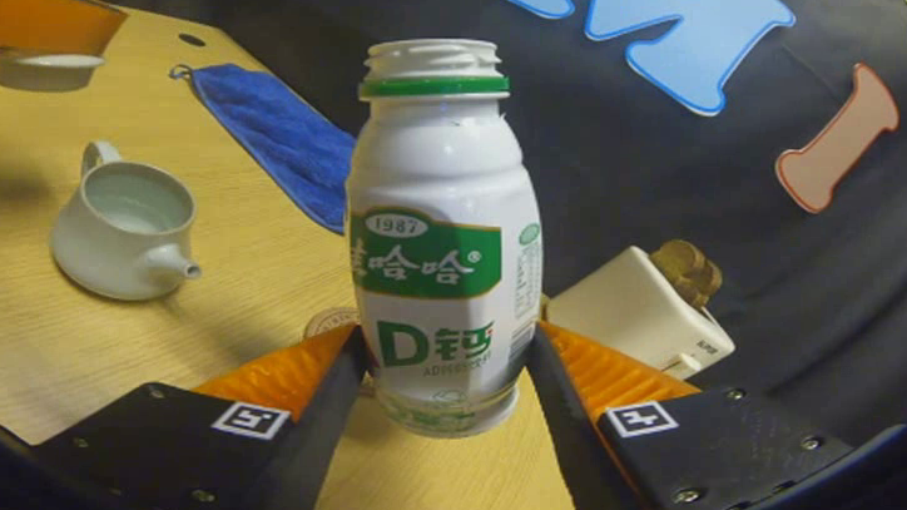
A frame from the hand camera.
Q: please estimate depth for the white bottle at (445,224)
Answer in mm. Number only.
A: 94
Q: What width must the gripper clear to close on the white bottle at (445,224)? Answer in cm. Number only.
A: 5.5
